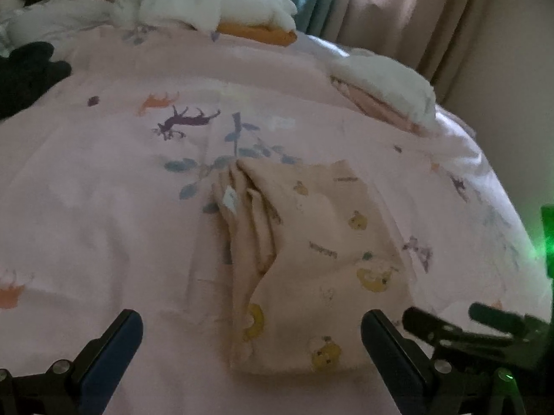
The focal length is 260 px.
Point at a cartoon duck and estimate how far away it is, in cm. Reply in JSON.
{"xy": [253, 330], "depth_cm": 14.4}
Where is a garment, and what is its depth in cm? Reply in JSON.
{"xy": [314, 254], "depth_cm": 18.4}
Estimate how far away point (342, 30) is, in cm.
100.5
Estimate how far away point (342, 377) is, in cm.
16.9
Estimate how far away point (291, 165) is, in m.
0.28
